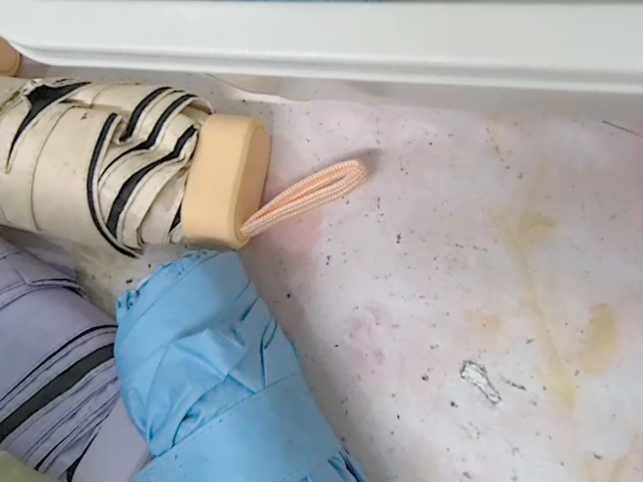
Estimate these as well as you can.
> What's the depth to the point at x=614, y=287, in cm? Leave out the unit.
24.1
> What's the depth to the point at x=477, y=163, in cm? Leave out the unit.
26.0
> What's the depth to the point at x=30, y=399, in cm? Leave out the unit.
28.5
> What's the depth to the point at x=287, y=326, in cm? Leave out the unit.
28.5
